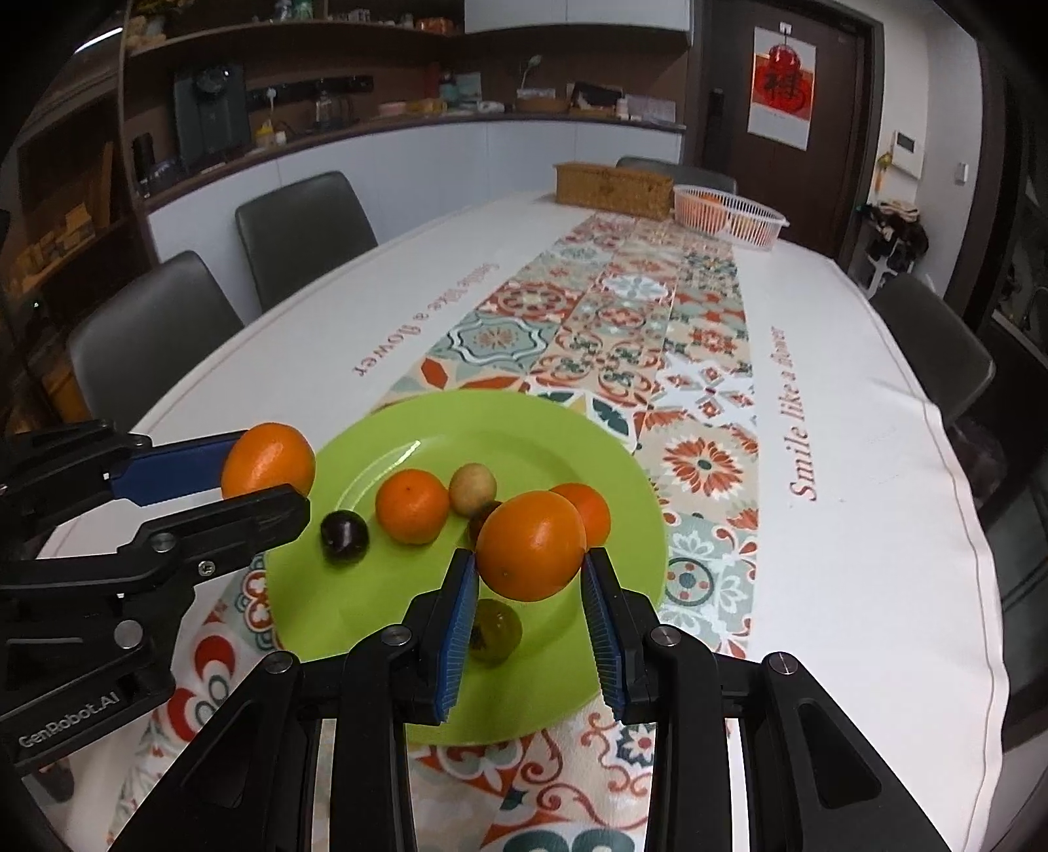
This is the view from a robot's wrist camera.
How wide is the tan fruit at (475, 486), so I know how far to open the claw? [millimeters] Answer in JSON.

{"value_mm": 27}

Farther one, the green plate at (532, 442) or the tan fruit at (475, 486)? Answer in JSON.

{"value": "green plate"}

